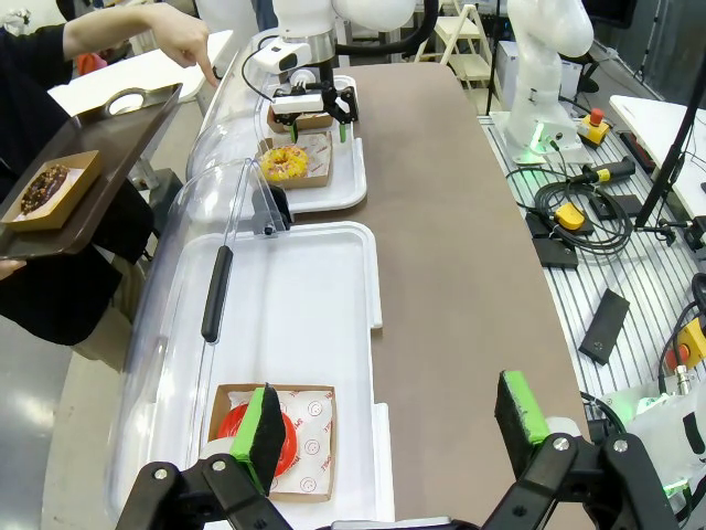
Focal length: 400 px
Point <211, 135> — depth? Report lengths in cm. -> About 79.5 cm
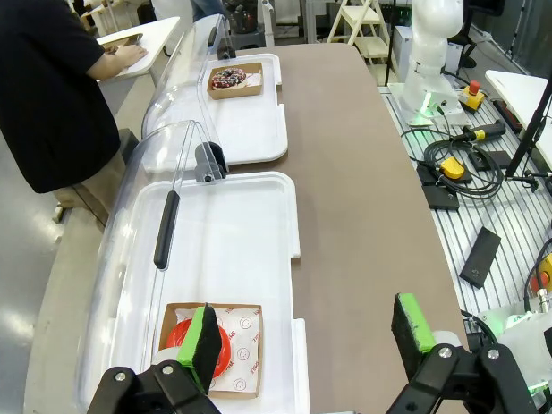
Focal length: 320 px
Point <515, 375> — depth? Report lengths in cm. -> About 6.7 cm
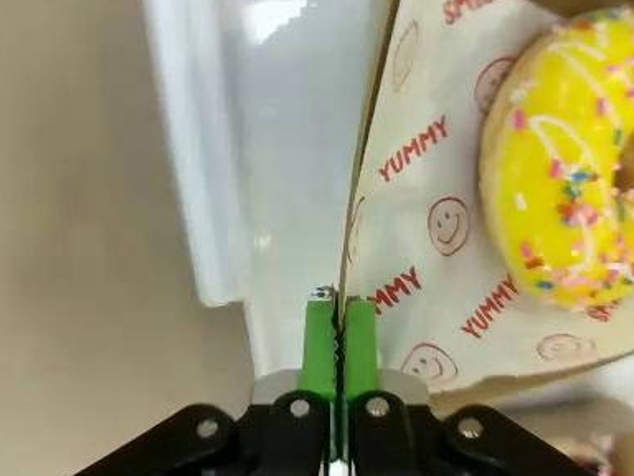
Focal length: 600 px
Point <392, 86> — depth? Report lengths in cm. -> About 15.0 cm
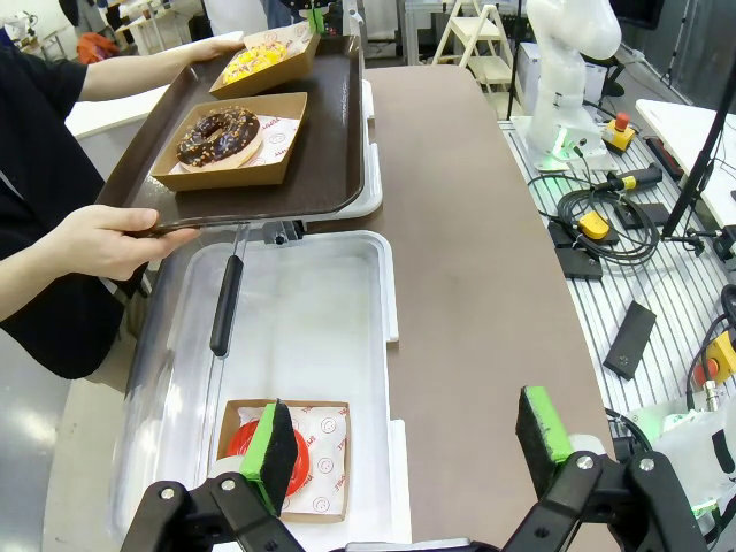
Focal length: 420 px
Point <454, 94> — depth? Report lengths in cm. -> About 86.3 cm
